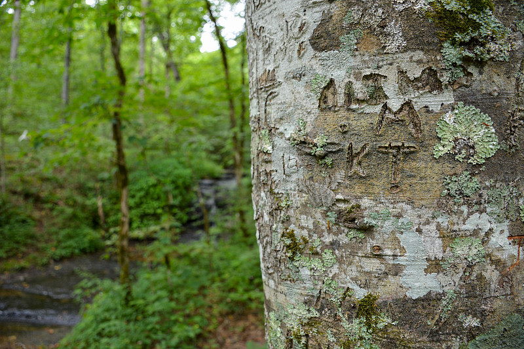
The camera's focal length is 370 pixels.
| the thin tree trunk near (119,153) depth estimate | 3.5 m |
